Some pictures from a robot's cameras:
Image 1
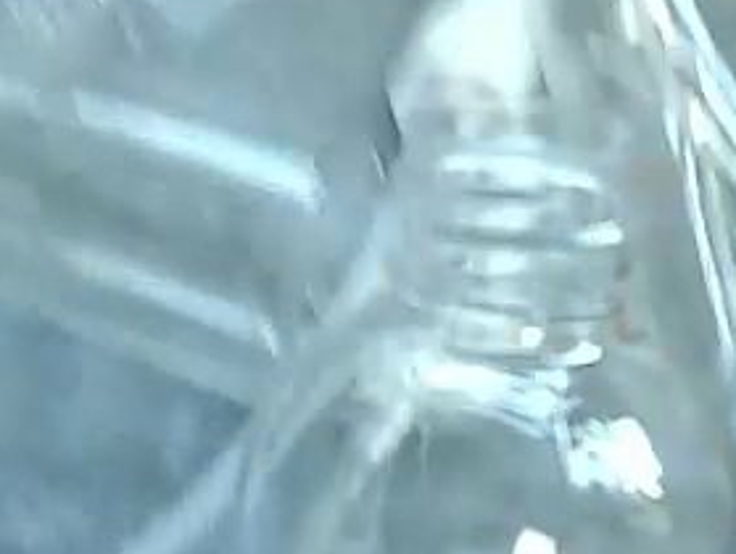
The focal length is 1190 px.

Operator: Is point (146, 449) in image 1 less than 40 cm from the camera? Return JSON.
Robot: {"result": true}
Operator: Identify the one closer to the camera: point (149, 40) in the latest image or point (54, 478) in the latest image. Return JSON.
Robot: {"result": "point (54, 478) in the latest image"}
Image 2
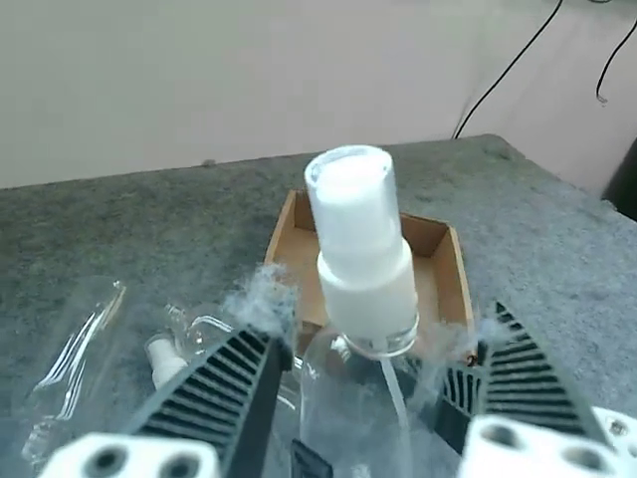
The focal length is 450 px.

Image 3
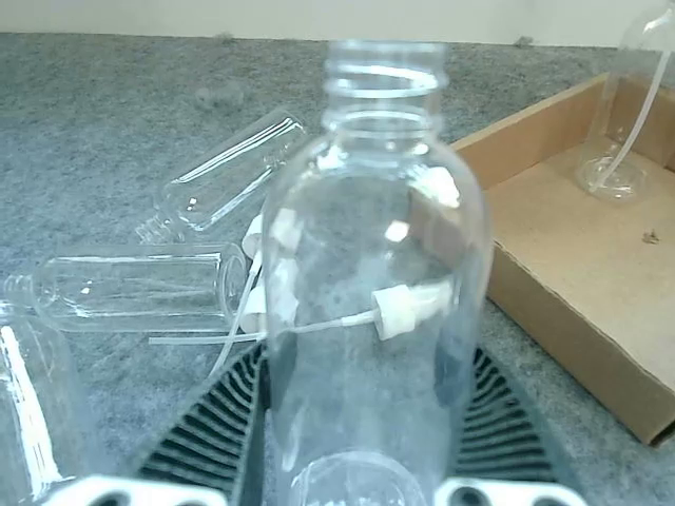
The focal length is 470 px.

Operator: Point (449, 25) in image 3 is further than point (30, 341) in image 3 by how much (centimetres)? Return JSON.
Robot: {"result_cm": 16.9}
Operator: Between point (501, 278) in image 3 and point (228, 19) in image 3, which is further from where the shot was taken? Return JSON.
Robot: {"result": "point (228, 19) in image 3"}
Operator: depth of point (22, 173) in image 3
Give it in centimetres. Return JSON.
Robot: {"result_cm": 34.0}
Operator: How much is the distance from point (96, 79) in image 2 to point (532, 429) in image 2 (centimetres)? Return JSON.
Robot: {"result_cm": 42.6}
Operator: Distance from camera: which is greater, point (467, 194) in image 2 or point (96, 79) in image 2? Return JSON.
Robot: {"result": "point (467, 194) in image 2"}
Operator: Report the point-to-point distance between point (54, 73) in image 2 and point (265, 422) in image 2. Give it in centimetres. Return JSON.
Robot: {"result_cm": 38.5}
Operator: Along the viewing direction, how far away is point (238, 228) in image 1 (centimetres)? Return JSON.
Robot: {"result_cm": 21.8}
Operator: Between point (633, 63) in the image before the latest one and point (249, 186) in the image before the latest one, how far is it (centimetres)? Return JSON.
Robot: {"result_cm": 71.4}
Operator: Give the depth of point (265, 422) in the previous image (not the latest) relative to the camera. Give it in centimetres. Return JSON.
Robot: {"result_cm": 10.2}
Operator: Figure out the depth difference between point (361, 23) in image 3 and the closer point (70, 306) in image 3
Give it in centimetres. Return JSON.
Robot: {"result_cm": 17.3}
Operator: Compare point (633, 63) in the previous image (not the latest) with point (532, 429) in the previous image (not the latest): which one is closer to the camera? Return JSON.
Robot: {"result": "point (532, 429) in the previous image (not the latest)"}
